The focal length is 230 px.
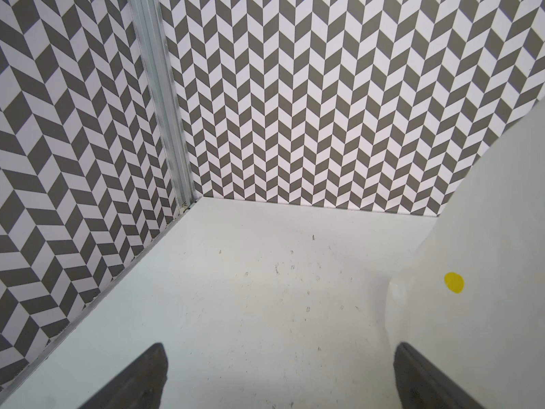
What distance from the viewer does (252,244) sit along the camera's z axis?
0.348m

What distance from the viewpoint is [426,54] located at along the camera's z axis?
0.360 m

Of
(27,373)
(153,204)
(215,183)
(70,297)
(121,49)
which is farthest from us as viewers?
(215,183)

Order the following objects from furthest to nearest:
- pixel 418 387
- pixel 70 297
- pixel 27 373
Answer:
pixel 70 297 → pixel 27 373 → pixel 418 387

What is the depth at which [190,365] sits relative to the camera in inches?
7.83

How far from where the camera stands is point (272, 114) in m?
0.426

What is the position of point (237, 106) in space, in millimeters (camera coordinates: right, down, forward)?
(-63, -166, 428)

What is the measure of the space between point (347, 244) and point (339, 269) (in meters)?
0.056

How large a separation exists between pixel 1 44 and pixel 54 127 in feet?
0.237

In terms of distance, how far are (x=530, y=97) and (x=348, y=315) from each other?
0.423m

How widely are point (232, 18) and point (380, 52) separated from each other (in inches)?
9.24

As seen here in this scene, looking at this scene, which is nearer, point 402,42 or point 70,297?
point 70,297

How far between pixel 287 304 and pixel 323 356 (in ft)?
0.202

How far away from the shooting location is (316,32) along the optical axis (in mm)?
368

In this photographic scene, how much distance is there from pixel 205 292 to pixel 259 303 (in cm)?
6.7

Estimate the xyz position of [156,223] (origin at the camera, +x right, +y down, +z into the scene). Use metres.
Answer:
(-0.224, 0.036, 0.434)

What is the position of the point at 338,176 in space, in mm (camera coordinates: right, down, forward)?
(130, -51, 459)

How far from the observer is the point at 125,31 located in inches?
13.54

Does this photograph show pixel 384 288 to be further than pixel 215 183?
No

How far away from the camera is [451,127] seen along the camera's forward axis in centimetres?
39.7

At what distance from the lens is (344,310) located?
0.250 meters

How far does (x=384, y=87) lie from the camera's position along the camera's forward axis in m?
0.387

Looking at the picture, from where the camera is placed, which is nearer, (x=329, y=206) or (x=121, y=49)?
(x=121, y=49)
